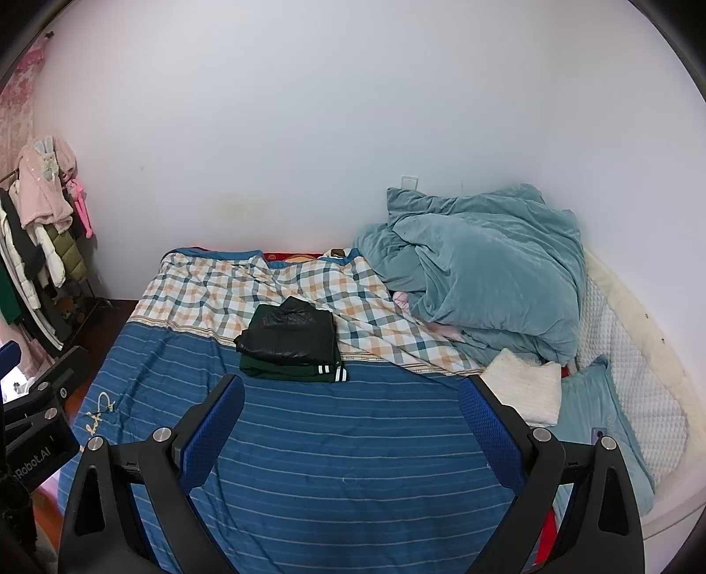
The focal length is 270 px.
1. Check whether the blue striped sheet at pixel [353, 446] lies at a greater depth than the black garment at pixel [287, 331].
No.
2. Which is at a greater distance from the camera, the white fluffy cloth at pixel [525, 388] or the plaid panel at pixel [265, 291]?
plaid panel
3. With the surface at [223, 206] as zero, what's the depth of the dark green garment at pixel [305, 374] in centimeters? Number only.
-37.3
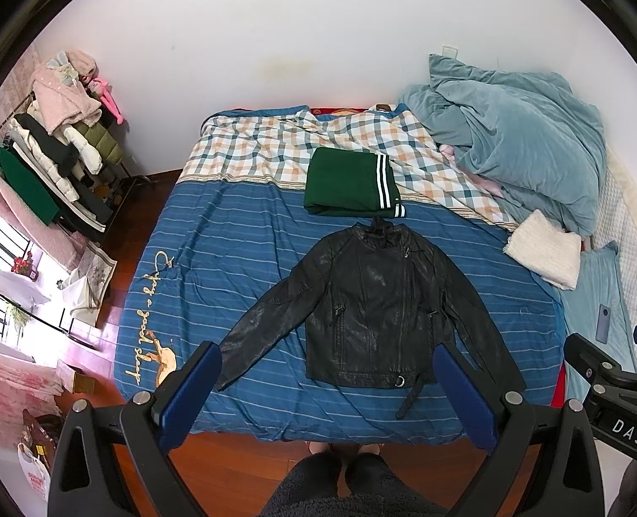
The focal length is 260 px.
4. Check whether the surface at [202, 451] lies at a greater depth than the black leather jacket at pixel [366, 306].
Yes.
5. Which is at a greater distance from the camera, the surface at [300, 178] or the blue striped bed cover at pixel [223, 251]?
surface at [300, 178]
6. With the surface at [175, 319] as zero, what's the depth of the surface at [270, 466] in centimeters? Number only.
12.2
